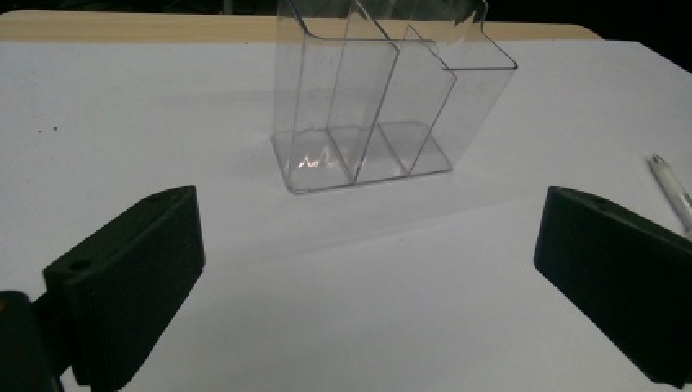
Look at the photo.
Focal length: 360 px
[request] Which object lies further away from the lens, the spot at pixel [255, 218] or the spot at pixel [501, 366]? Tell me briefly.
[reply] The spot at pixel [255, 218] is farther.
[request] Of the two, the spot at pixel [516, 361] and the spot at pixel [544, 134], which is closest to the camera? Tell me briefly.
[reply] That would be the spot at pixel [516, 361].
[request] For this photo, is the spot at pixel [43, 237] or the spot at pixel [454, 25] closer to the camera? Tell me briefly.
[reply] The spot at pixel [43, 237] is closest.
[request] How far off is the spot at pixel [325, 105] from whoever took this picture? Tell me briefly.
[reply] That's 185 millimetres.
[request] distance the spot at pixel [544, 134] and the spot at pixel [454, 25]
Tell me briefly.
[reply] The distance is about 146 millimetres.
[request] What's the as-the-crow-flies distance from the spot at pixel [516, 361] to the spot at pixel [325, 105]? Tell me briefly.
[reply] Looks like 164 millimetres.
